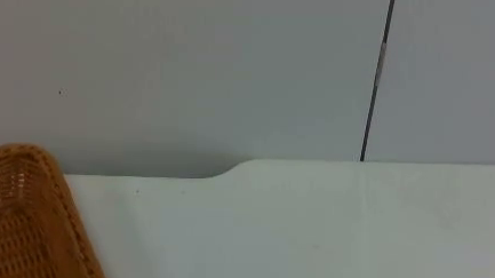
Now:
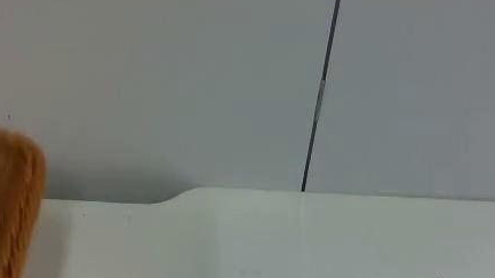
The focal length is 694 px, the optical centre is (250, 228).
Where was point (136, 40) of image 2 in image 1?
[187, 8]
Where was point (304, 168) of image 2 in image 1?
[363, 137]
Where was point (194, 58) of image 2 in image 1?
[248, 25]
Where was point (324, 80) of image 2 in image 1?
[385, 43]
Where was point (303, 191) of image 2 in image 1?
[363, 161]
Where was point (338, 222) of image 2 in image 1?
[400, 193]
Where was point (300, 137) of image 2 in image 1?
[359, 105]
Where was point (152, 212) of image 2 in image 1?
[206, 186]
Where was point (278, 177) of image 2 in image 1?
[335, 148]
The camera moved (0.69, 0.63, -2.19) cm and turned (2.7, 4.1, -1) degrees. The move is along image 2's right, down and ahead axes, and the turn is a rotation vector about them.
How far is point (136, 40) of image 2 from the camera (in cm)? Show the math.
Match in image 1: (187, 8)
Lens distortion: small
Without the rotation = (187, 8) rotated by (-2.7, -4.1, 1) degrees = (141, 40)
Parallax in x = 141 - 136 = 5 px, too small to triangulate
Depth by eye ≈ 60.2 cm
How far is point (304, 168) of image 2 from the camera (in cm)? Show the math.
Match in image 1: (363, 137)
Lens distortion: small
Without the rotation = (363, 137) rotated by (-2.7, -4.1, 1) degrees = (313, 172)
Parallax in x = 313 - 304 = 9 px, too small to triangulate
Depth by eye ≈ 71.8 cm
